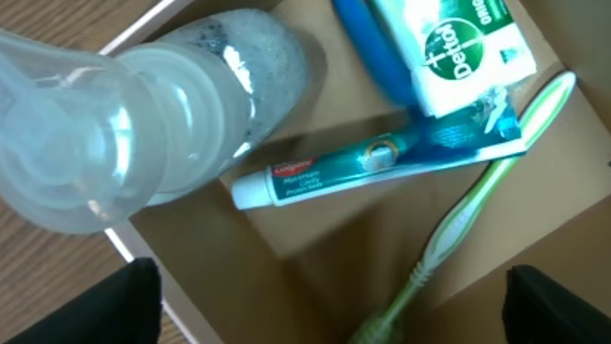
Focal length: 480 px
**Depth reading at the bottle @ [96, 133], in millimetres?**
90 millimeters

**Lateral offset, tool tip to the bottle @ [96, 133], in millimetres?**
44 millimeters to the left

**In the picture from the camera on the wrist, what's the up/down difference between the bottle @ [96, 133] and the gripper's direction line, in millimetres?**
29 millimeters up

